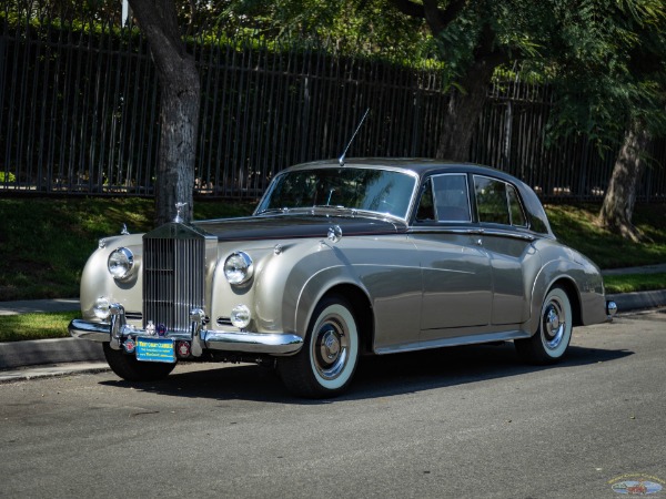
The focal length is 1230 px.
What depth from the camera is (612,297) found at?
53.0ft

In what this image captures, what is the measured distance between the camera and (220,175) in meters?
18.7

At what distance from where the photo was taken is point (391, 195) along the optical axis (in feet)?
32.4

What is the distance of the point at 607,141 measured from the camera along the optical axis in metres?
24.7

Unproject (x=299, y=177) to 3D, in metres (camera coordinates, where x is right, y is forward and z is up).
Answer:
(-0.29, 10.45, 0.61)

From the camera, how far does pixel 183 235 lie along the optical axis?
867 cm

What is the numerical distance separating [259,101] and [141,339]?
10591mm

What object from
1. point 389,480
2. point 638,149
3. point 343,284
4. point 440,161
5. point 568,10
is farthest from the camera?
point 638,149

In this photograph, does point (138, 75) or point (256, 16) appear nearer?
point (138, 75)

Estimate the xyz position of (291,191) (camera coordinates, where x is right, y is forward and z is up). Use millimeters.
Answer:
(-352, 10375, 492)

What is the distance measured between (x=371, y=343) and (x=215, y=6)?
21.0 metres

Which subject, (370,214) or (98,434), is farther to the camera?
(370,214)

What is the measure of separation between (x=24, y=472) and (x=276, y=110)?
13.1 meters

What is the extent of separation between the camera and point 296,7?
17906 mm

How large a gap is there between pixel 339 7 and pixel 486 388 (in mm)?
9516

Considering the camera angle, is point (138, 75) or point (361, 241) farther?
point (138, 75)

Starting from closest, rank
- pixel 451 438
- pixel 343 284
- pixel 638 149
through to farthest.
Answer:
pixel 451 438
pixel 343 284
pixel 638 149

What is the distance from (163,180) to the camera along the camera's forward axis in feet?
46.9

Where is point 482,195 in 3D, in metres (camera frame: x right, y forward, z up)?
(1.30, 10.67, 0.47)

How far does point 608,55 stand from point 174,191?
6.54m

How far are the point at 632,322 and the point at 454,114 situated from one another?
478 centimetres

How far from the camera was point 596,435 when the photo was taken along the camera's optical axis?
301 inches

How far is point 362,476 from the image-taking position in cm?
637
